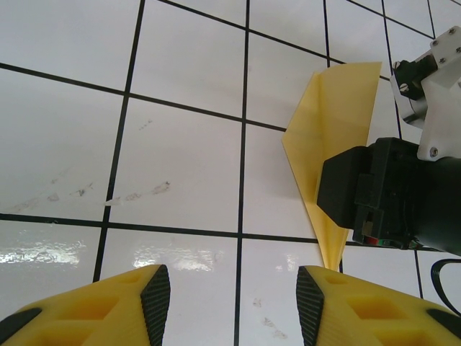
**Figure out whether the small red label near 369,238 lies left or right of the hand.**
Right

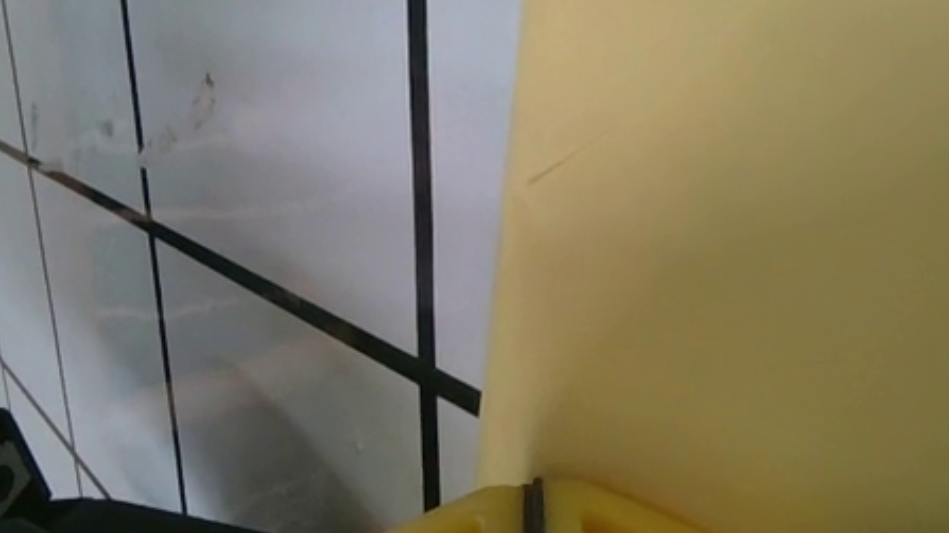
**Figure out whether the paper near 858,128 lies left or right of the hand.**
Right

